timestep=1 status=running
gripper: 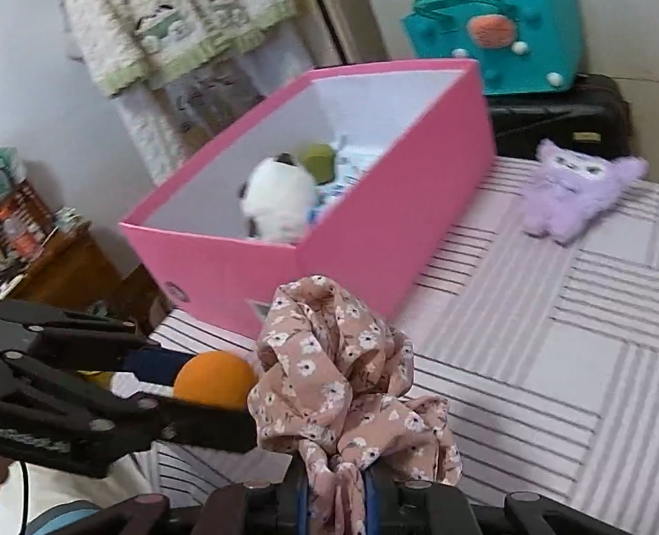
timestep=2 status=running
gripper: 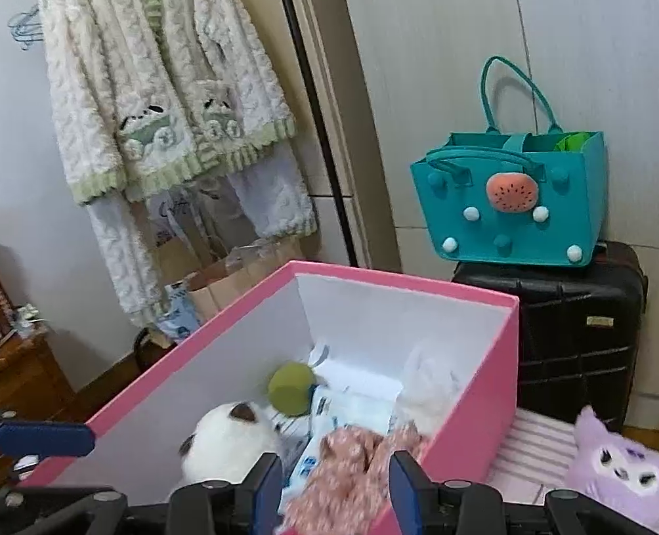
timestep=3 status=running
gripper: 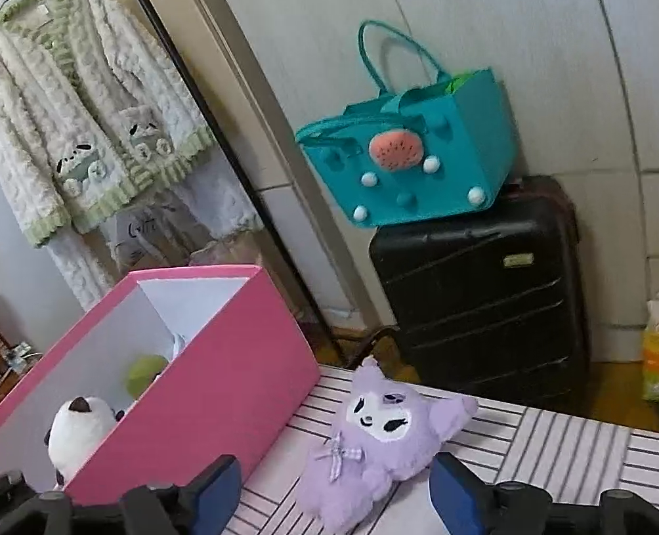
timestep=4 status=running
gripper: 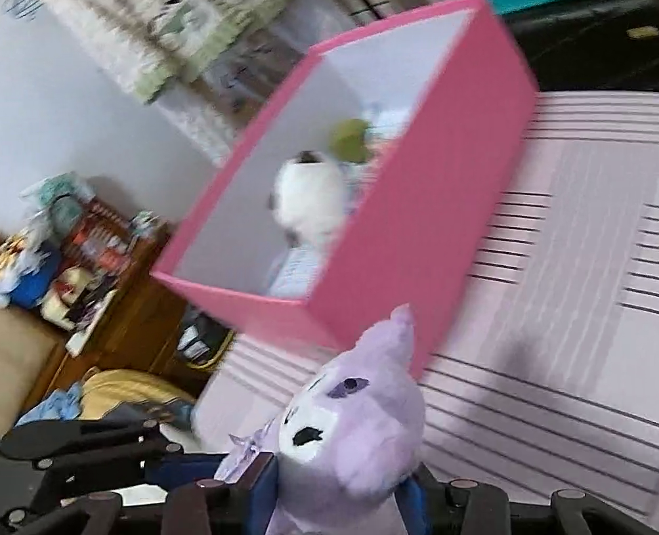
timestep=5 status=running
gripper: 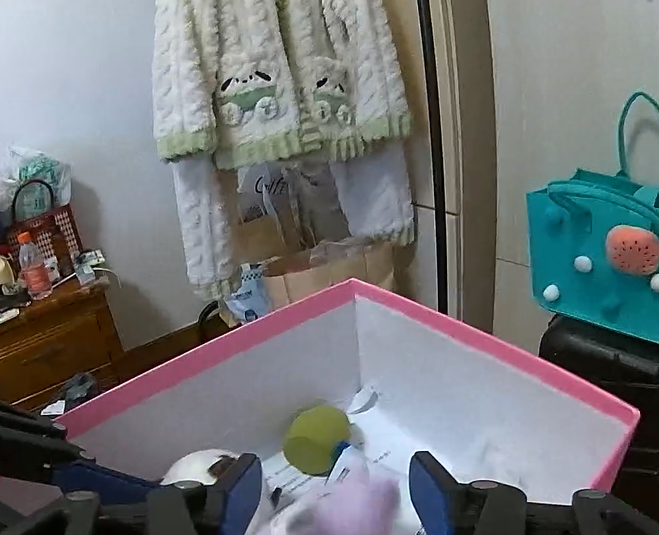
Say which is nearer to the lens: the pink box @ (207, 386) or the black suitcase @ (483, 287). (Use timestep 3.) Pretty sure it's the pink box.
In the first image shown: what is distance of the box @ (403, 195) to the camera About 33.7 centimeters from the camera.
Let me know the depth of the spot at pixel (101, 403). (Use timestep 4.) 114.8 centimeters.
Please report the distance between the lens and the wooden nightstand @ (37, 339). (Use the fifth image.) Approximately 106.0 centimeters.
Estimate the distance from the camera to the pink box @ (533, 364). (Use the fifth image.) Roughly 22.7 centimeters from the viewpoint.
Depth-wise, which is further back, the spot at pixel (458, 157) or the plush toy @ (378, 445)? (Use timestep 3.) It's the spot at pixel (458, 157).
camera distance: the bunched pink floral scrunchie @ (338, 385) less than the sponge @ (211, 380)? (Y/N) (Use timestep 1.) Y.
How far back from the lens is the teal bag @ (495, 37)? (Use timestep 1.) I'd estimate 78.4 centimeters.
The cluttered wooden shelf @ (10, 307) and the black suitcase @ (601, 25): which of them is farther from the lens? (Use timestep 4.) I think the cluttered wooden shelf.
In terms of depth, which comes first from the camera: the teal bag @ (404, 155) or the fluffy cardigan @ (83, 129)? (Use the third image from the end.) The closer one is the teal bag.
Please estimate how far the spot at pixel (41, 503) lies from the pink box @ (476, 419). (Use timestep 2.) approx 23.1 centimeters
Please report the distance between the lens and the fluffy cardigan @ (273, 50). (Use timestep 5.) That's 93.0 centimeters.
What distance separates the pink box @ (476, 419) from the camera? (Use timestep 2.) The pink box @ (476, 419) sits about 26.7 centimeters away.
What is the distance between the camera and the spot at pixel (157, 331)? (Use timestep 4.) Its depth is about 137.2 centimeters.
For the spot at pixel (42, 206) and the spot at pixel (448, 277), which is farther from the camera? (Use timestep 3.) The spot at pixel (42, 206), it's more distant.
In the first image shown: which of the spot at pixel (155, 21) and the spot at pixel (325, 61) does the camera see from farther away I think the spot at pixel (325, 61).
